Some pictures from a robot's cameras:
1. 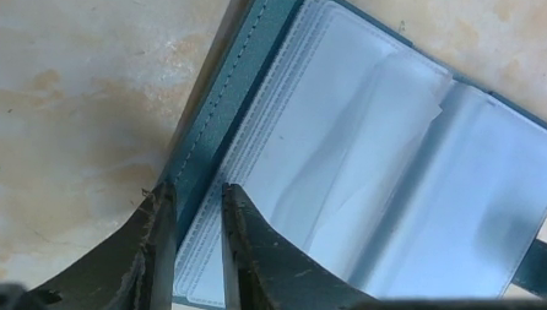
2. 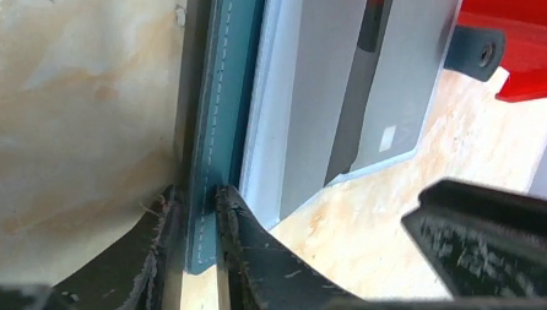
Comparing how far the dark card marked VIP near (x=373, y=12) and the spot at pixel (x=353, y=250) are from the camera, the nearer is the dark card marked VIP near (x=373, y=12).
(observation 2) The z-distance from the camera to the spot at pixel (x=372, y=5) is 6.8 inches.
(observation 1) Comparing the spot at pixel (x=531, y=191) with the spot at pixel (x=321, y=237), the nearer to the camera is the spot at pixel (x=321, y=237).
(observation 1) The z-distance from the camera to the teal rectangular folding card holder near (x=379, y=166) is 7.1 inches.
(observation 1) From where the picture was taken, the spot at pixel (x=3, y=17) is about 4.5 inches away.
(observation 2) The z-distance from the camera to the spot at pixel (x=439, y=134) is 12.9 inches.
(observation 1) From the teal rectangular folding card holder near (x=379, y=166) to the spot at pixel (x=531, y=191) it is 2.8 inches.
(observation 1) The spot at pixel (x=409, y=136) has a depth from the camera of 7.2 inches.
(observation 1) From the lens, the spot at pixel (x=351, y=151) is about 6.8 inches away.
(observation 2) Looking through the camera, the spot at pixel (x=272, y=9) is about 5.3 inches away.
